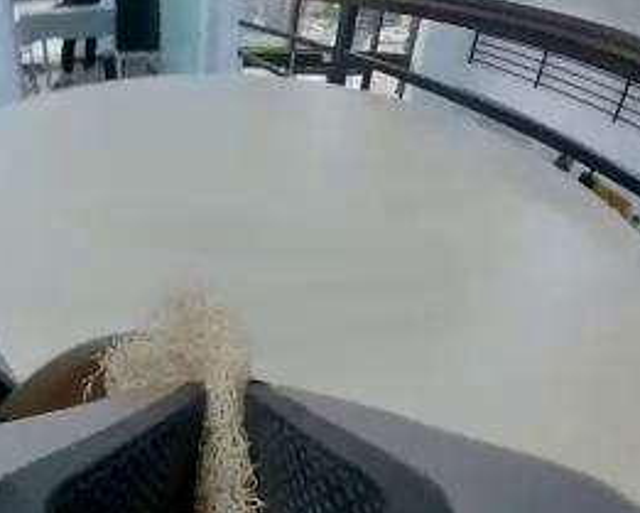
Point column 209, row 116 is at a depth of 49.4 cm.
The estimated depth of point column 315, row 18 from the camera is 495.3 cm.
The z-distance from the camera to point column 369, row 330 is 24.5 cm.
